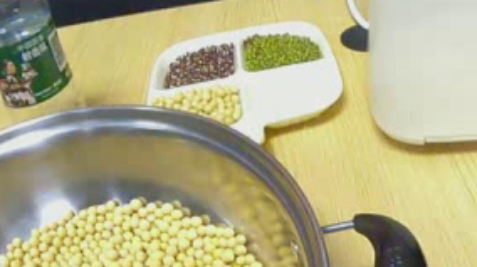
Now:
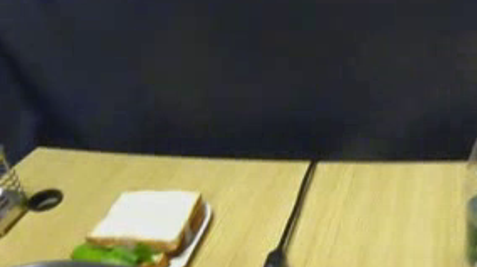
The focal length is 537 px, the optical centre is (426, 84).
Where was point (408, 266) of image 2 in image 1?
[0, 123]
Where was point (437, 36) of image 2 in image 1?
out of view
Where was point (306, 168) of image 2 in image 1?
out of view
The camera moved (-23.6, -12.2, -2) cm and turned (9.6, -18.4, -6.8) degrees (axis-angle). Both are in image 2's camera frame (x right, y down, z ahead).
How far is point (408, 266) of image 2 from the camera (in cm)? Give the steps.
In image 1: (0, 123)
Lens distortion: too large to triangulate
Depth by eye ≈ 47.9 cm
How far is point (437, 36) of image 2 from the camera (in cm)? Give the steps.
In image 1: out of view, so can't triangulate
Depth by eye ≈ 66.0 cm
